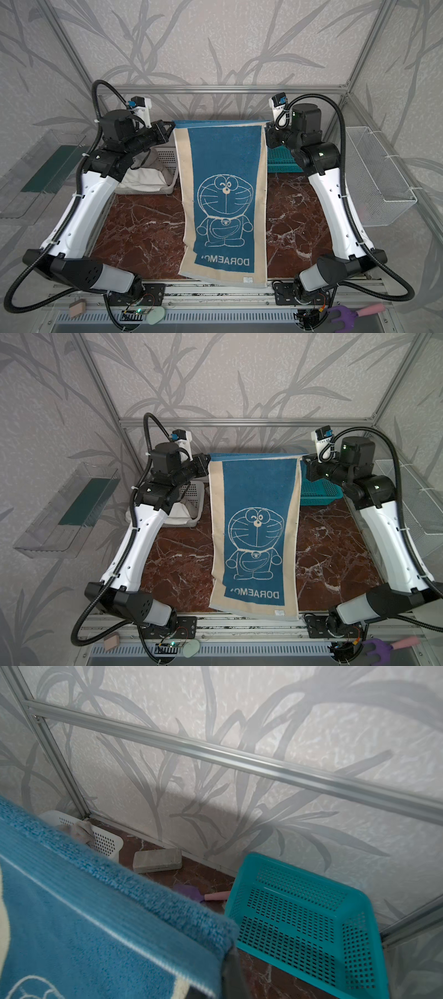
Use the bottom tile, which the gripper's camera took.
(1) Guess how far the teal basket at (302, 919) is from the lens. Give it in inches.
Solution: 22.6 inches
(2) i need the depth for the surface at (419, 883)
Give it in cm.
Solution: 45.3 centimeters
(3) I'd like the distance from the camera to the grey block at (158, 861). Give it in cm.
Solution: 63.4 centimeters
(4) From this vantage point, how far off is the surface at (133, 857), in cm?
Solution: 67.6 centimeters
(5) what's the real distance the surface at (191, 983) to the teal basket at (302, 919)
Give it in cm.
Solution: 60.5 centimeters
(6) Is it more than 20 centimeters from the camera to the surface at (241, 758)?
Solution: yes
